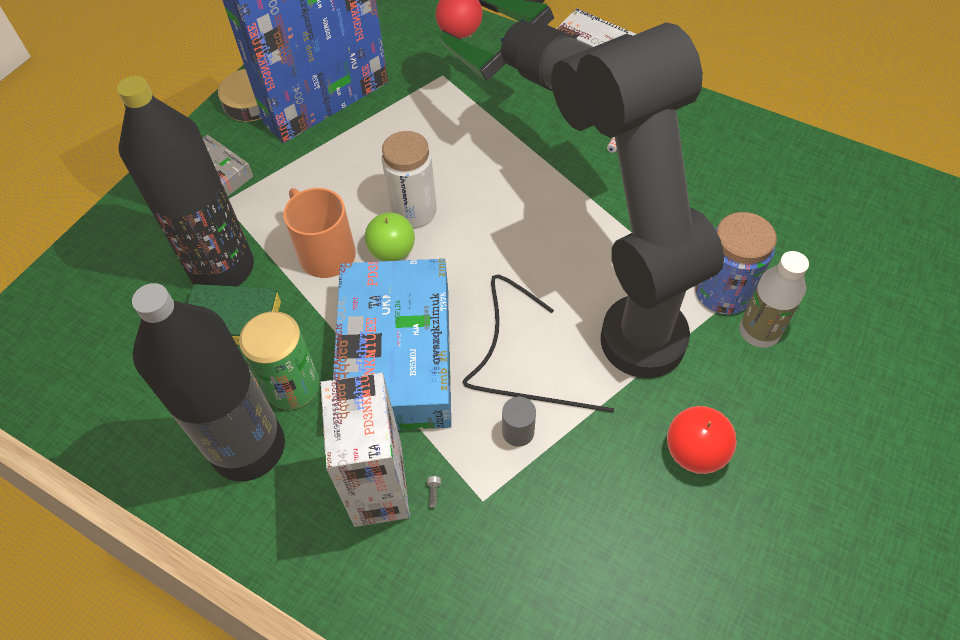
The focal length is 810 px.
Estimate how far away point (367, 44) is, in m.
1.193
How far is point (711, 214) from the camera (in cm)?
112.0
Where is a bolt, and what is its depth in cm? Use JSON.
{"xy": [433, 489], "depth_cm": 90.6}
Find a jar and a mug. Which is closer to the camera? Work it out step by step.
Jar: at (740, 264), depth ≈ 94.3 cm
Mug: at (314, 218), depth ≈ 108.4 cm
Depths: 94.3 < 108.4
Answer: jar
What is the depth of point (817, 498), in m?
0.902
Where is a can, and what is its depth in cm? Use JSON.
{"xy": [279, 359], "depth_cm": 87.6}
